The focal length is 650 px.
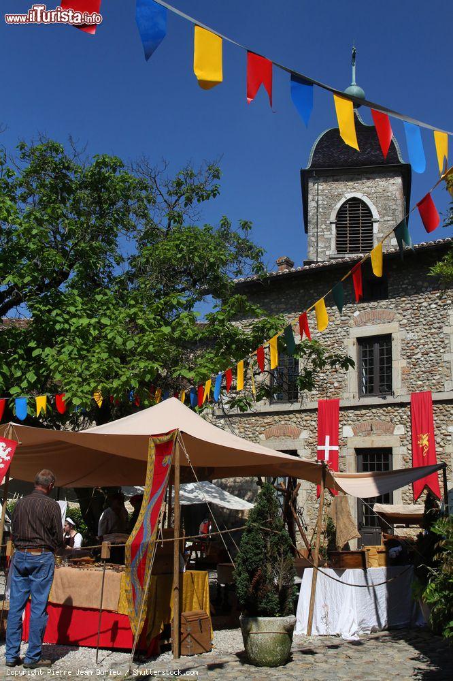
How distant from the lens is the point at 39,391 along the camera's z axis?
11445 mm

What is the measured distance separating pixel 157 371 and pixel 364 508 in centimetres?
664

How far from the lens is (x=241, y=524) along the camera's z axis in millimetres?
15781

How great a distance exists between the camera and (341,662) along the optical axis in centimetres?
569

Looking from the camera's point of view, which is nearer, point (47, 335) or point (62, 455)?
point (62, 455)

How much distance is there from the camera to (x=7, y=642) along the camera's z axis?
5133 millimetres

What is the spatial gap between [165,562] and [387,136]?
4.25 metres

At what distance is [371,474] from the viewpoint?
920cm

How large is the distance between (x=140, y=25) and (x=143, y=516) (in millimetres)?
3710

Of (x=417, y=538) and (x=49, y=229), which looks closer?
(x=417, y=538)

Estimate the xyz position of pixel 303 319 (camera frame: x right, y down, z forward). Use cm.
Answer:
(110, -31, 923)

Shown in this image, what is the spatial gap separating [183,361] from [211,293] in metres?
2.05

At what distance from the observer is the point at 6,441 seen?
6.18m

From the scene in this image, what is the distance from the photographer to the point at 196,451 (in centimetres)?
672

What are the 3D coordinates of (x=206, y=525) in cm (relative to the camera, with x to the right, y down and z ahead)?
(-47, 437, 1529)

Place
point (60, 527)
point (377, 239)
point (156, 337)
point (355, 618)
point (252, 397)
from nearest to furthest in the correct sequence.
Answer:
point (60, 527) → point (355, 618) → point (156, 337) → point (252, 397) → point (377, 239)

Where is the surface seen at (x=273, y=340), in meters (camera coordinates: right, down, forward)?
(0.67, 0.00, 9.34)

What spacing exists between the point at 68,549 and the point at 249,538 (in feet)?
8.78

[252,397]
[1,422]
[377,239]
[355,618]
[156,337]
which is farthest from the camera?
[377,239]

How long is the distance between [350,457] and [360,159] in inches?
393

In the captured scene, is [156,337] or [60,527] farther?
[156,337]

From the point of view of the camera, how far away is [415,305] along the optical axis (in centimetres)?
1407

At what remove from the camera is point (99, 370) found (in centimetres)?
950
